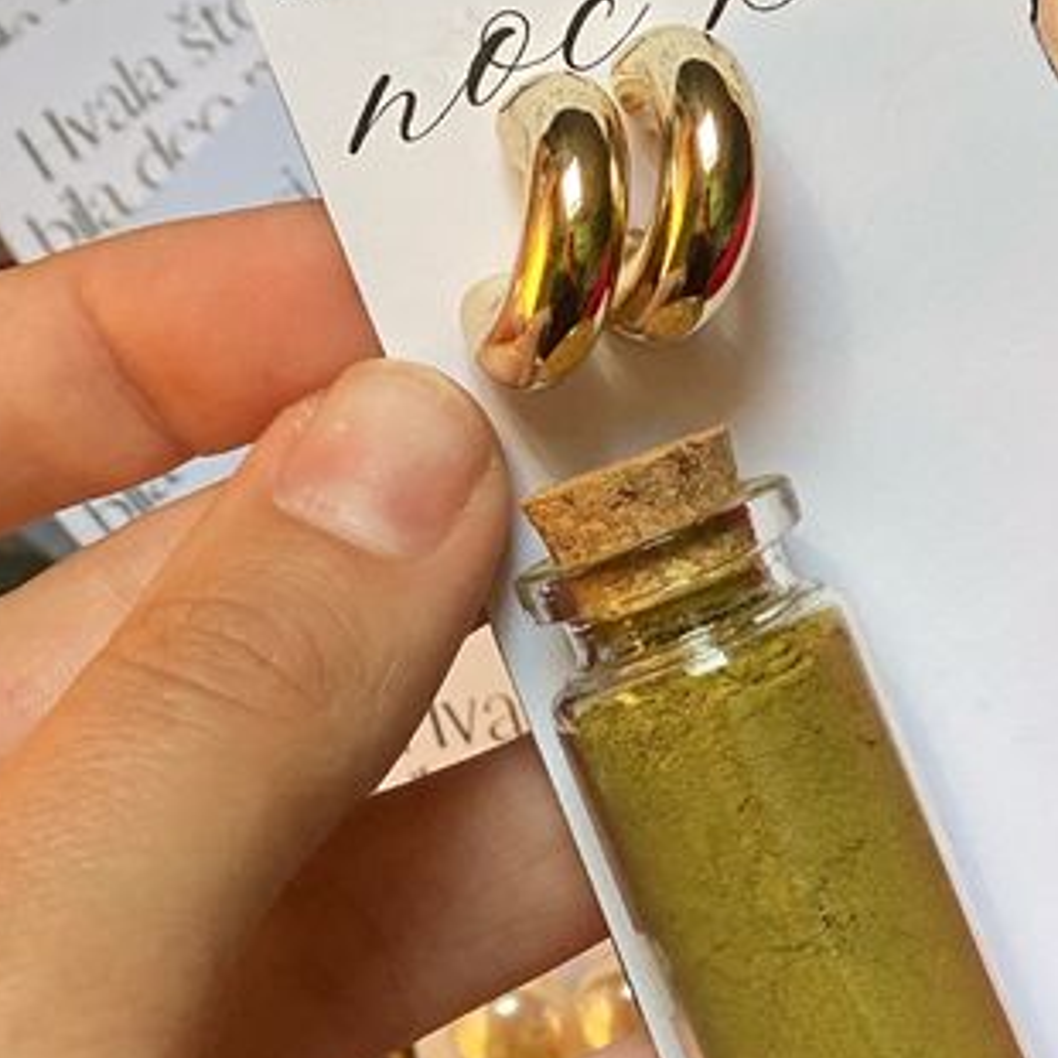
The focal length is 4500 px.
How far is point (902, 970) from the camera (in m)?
0.289
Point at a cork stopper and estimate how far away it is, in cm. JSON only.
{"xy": [650, 527], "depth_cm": 28.1}
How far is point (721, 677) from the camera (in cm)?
28.2
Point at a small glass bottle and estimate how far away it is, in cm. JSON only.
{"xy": [783, 861], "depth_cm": 28.5}
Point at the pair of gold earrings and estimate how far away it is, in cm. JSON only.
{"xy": [595, 209], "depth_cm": 27.6}
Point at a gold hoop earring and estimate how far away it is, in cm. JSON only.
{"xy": [687, 182], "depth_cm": 27.8}
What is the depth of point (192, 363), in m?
0.327
